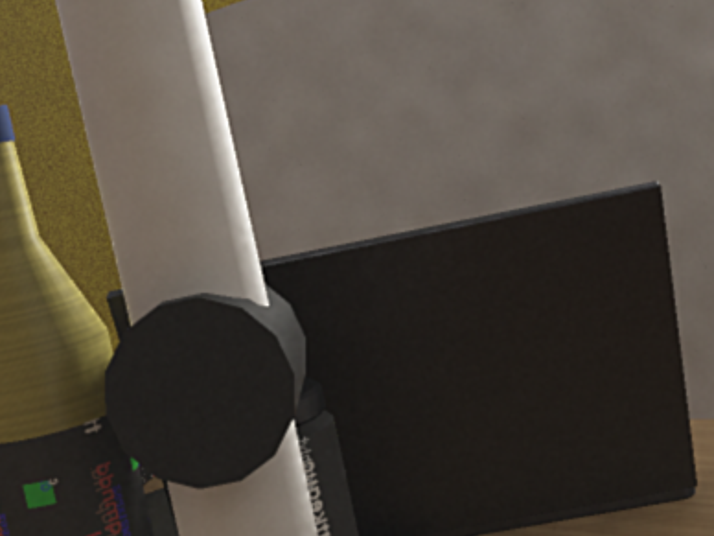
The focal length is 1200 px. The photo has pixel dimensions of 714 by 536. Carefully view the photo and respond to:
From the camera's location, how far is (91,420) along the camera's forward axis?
1.793 ft

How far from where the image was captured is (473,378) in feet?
2.280

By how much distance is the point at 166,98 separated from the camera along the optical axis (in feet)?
1.634

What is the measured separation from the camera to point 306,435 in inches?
23.89

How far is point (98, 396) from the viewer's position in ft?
1.808

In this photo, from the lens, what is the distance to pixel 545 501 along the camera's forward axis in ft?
2.387

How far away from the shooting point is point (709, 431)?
33.82 inches

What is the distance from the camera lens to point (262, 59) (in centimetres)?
133.8

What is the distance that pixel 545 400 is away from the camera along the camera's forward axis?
27.62 inches
